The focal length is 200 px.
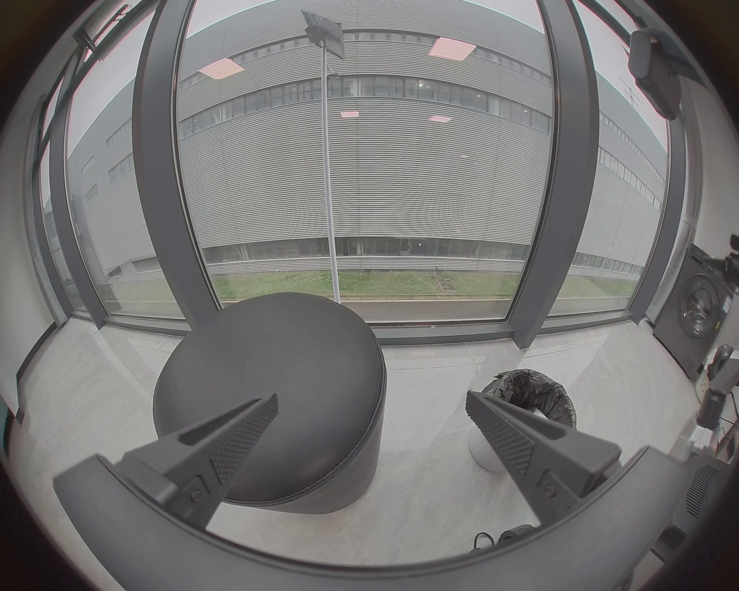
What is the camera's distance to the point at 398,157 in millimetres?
543

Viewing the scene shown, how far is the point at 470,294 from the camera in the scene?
0.818 meters

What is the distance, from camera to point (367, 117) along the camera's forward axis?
478 mm

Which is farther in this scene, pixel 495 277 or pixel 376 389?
pixel 495 277

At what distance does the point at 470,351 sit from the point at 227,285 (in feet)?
3.598

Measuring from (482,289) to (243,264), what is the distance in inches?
39.81

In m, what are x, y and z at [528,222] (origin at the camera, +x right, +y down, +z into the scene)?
(0.624, -0.296, 0.639)

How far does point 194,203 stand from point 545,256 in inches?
54.21

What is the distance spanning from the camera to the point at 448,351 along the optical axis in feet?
2.612

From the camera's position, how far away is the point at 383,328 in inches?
34.02

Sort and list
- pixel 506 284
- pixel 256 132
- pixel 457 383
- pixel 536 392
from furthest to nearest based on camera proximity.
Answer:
pixel 506 284 → pixel 457 383 → pixel 256 132 → pixel 536 392

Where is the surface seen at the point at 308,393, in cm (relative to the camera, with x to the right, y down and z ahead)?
(-6.2, 9.7, 18.3)

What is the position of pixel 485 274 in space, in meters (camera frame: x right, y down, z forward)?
(0.480, -0.092, 0.767)

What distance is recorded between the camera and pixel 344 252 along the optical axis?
713 mm

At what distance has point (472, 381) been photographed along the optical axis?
0.668m

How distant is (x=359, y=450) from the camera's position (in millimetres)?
147

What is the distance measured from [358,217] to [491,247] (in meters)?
0.524

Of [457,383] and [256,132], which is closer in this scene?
[256,132]

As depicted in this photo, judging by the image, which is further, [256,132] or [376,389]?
[256,132]

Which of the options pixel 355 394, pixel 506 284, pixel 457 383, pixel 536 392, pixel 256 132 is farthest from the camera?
pixel 506 284

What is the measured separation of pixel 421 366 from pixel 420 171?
2.275 ft

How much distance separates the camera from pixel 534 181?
0.552 meters

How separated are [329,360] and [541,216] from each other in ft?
2.982
